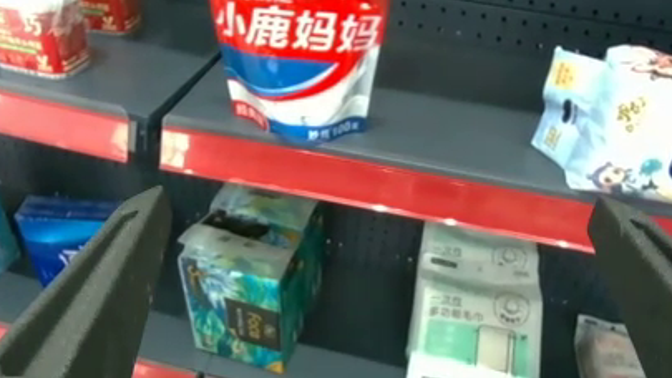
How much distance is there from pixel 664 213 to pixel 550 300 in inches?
18.13

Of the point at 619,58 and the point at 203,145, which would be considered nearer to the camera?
the point at 619,58

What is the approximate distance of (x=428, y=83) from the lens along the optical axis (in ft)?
1.980

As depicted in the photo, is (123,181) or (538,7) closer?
(538,7)

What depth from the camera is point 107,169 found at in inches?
34.22

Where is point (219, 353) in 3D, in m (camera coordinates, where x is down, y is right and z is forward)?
(0.225, -0.158, 0.735)

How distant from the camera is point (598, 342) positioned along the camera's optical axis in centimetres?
76.8

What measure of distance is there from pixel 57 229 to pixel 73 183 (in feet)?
0.595

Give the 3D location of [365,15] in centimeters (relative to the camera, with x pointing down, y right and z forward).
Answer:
(-13.4, 2.3, 43.9)

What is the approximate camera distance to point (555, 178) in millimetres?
469

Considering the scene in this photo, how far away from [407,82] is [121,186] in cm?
50.8

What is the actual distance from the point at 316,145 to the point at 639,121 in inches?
9.97

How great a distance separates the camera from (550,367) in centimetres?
78.2

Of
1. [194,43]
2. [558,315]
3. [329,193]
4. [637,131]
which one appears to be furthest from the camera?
[558,315]

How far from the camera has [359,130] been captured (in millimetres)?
506

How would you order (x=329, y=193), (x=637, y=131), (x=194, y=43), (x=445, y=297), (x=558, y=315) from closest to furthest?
(x=637, y=131) < (x=329, y=193) < (x=194, y=43) < (x=445, y=297) < (x=558, y=315)

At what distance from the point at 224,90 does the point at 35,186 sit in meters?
0.523

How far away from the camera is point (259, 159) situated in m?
0.483

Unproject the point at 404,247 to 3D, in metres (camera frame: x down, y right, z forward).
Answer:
(0.094, 0.108, 0.871)

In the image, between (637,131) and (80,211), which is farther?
(80,211)

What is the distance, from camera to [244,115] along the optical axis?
1.660ft

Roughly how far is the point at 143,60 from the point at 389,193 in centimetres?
29.8

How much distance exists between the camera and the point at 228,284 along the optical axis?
64.6cm
